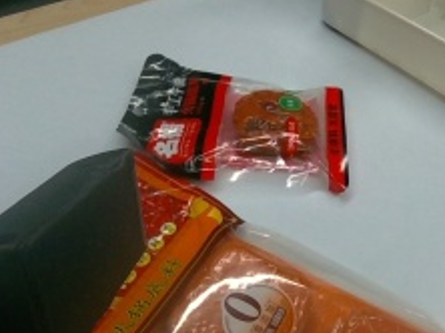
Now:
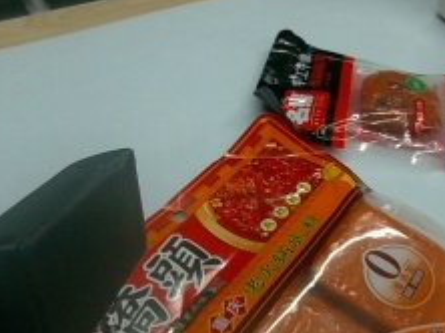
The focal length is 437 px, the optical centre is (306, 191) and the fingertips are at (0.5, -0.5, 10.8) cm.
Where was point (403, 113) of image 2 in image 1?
[275, 136]
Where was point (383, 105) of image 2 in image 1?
[255, 129]
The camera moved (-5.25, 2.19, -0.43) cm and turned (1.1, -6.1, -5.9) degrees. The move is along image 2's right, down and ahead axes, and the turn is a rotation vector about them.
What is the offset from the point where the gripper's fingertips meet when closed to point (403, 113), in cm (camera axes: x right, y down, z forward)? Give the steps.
In image 1: (275, 136)
Lens distortion: small
With the camera's turn undone = (275, 136) rotated by (-1.1, 6.1, 5.9) degrees = (327, 144)
Disparity in x = 327 - 403 = -76 px
Pixels from centre = 327 - 306 = 21 px
Depth = (focal length * move right - pixels from centre * move ahead) / disparity = (437 * (-5.25) - 21 * (-0.43)) / (-76) = (-2294.25 - (-9.03)) / (-76) = -2285.22 / (-76) = 30.1 cm
Right of the camera = (x - centre x) * depth / focal length = (403 - 306) * 30.1 / 437 = 6.7 cm
Down from the camera = (y - centre y) * depth / focal length = (113 - 191) * 30.1 / 437 = -5.4 cm
Offset = (right, down, depth) - fingertips = (6.7, -5.4, 30.1) - (0.5, -0.5, 10.8) = (6.2, -4.9, 19.3) cm
Would the fingertips close on that exact spot? no
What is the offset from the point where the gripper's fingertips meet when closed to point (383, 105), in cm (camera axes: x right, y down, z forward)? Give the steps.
In image 1: (255, 129)
Lens distortion: small
With the camera's turn undone = (255, 129) rotated by (-1.1, 6.1, 5.9) degrees = (308, 135)
Disparity in x = 308 - 383 = -75 px
Pixels from centre = 308 - 306 = 2 px
Depth = (focal length * move right - pixels from centre * move ahead) / disparity = (437 * (-5.25) - 2 * (-0.43)) / (-75) = (-2294.25 - (-0.86)) / (-75) = -2293.39 / (-75) = 30.6 cm
Right of the camera = (x - centre x) * depth / focal length = (383 - 306) * 30.6 / 437 = 5.4 cm
Down from the camera = (y - centre y) * depth / focal length = (105 - 191) * 30.6 / 437 = -6.0 cm
Offset = (right, down, depth) - fingertips = (5.4, -6.0, 30.6) - (0.5, -0.5, 10.8) = (4.9, -5.5, 19.8) cm
Would the fingertips close on that exact spot? no
